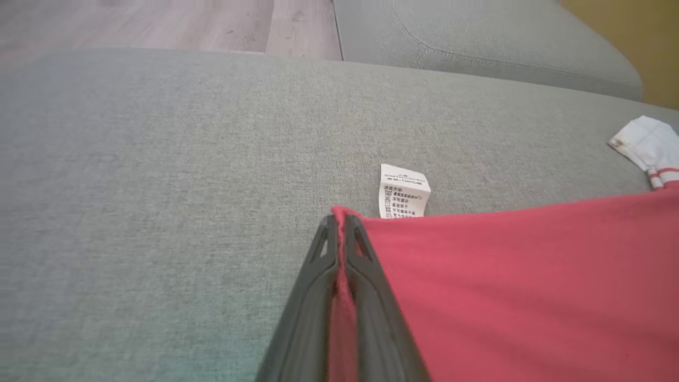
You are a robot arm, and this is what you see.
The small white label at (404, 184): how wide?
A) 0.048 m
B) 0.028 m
B
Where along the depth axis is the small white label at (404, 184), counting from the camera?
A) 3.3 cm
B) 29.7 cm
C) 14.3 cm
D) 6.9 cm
C
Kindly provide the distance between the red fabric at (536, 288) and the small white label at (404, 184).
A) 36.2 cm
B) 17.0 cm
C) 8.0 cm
C
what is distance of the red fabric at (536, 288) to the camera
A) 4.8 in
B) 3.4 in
A
